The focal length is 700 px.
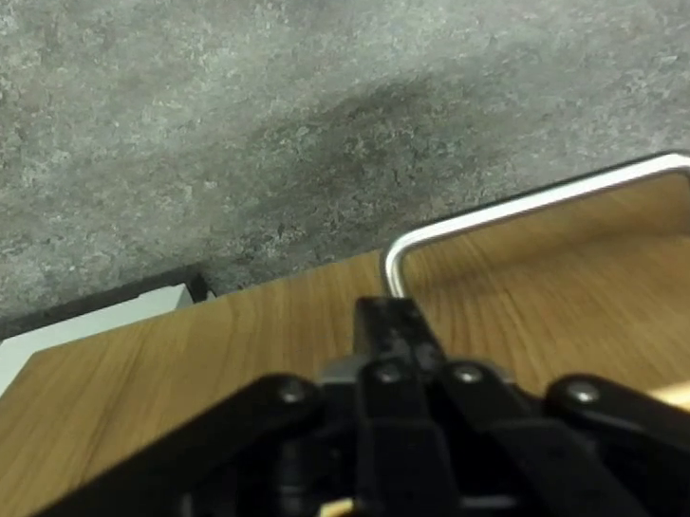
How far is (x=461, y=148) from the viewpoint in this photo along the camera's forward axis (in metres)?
1.025

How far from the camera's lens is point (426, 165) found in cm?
103.3

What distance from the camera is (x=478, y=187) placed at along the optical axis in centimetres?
104.4

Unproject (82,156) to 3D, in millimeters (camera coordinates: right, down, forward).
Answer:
(-398, -156, 1015)

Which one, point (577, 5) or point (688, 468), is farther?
point (577, 5)

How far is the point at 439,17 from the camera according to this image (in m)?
0.968

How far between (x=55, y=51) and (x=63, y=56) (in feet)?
0.041

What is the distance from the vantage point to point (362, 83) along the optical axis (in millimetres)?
994

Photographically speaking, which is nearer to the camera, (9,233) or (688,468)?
(688,468)

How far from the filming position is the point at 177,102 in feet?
3.269

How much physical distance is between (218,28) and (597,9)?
1.662ft

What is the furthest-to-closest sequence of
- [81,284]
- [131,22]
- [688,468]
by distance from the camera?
[81,284]
[131,22]
[688,468]

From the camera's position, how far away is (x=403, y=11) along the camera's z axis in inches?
37.96

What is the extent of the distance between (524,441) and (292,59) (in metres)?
0.936

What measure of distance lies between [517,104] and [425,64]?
141 mm

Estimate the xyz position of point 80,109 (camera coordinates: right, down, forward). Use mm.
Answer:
(-394, -223, 995)

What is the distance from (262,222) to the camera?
1055 millimetres

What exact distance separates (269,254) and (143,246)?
19.8cm

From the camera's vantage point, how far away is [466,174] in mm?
1037

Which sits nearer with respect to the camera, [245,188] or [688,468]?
[688,468]

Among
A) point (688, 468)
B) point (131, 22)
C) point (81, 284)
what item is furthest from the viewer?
point (81, 284)

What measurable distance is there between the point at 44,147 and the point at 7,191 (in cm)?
9.6

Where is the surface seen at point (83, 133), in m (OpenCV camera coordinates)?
(-0.393, -0.189, 1.006)
